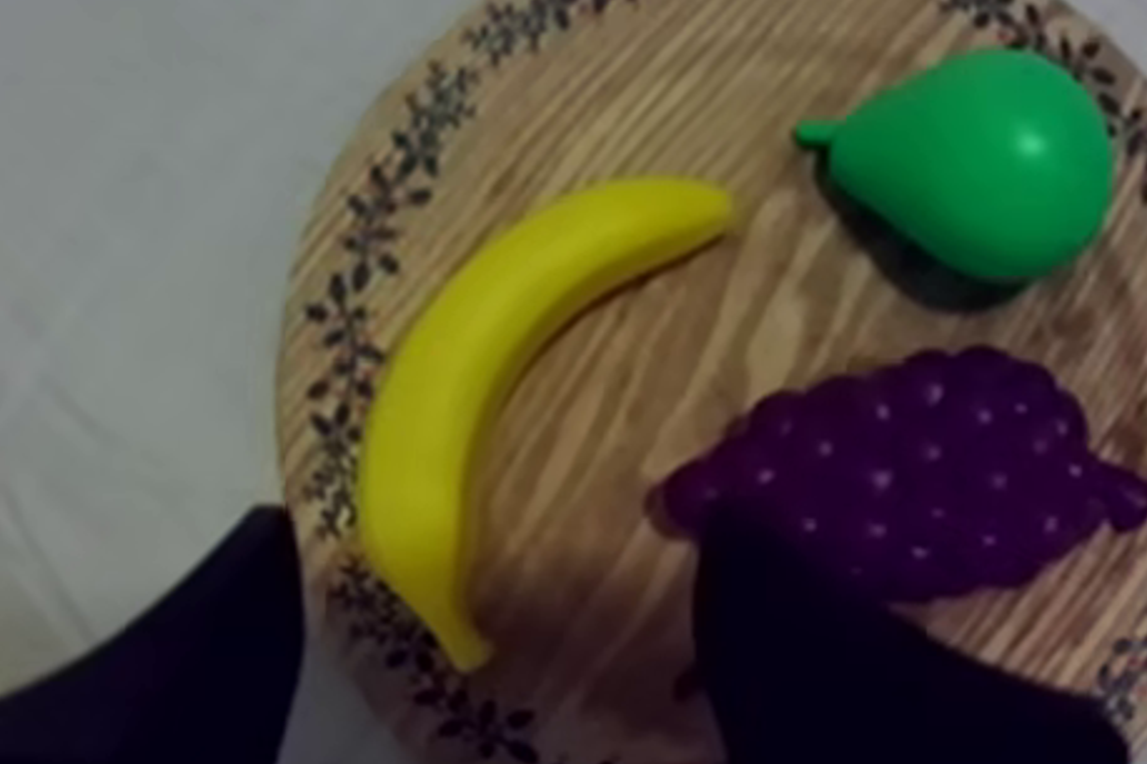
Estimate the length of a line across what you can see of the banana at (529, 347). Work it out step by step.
Physical span ≈ 13.5 cm
Edge pixels: (392, 588), (625, 179)
Span in the image = √((625 − 392)² + (588 − 179)²) = 471 px
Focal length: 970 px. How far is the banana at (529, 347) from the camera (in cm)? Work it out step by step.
Distance from the camera = focal length × physical span / span in the image = 970 × 13.5 / 471 = 27.8 cm
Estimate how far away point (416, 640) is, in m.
0.282
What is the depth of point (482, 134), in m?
0.312
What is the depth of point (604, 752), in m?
0.269
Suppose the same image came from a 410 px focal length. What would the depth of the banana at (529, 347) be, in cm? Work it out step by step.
Distance from the camera = focal length × physical span / span in the image = 410 × 13.5 / 471 = 11.8 cm
